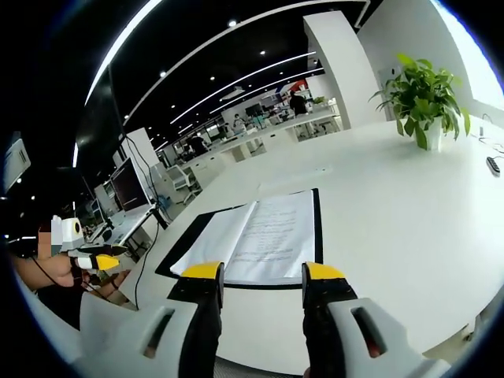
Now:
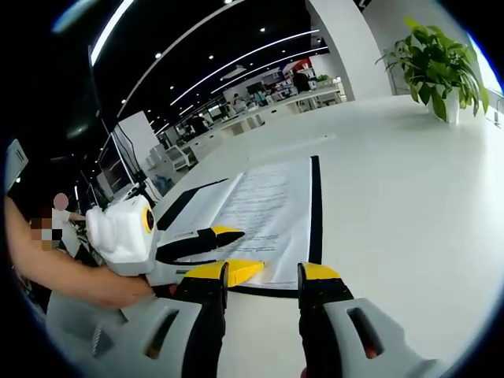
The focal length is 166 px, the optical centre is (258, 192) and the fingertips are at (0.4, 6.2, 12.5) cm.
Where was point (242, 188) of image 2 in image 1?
[258, 214]
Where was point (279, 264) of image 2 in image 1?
[295, 267]
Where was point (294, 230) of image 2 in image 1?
[303, 245]
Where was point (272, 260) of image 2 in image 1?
[289, 265]
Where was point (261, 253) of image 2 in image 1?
[280, 261]
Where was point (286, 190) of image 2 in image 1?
[295, 217]
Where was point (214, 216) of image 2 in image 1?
[238, 237]
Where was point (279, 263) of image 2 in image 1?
[294, 266]
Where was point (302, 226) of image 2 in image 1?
[309, 243]
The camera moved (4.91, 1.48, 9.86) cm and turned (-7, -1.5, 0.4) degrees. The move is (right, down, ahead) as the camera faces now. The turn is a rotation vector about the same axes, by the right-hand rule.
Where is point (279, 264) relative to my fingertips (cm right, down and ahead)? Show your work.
In image 1: (295, 267)
Lens distortion: too large to triangulate
Depth by eye ≈ 17.3 cm
Right of the camera ≈ 2.4 cm
Down from the camera ≈ 8.1 cm
Offset = (right, down, depth) - fingertips = (2.4, 8.1, 17.3) - (0.4, 6.2, 12.5) = (2.0, 1.9, 4.8) cm
If I closed now, would that point be between the fingertips? no
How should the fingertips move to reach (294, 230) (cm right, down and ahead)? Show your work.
In image 1: (303, 245)
Lens distortion: too large to triangulate
Depth by eye ≈ 20.9 cm
Right of the camera = (x - centre x) * depth / focal length = (294 - 258) * 20.9 / 166 = 4.5 cm
Down from the camera = (y - centre y) * depth / focal length = (230 - 192) * 20.9 / 166 = 4.8 cm
Offset = (right, down, depth) - fingertips = (4.5, 4.8, 20.9) - (0.4, 6.2, 12.5) = (4.1, -1.4, 8.4) cm
If I closed now, would that point be between the fingertips? no
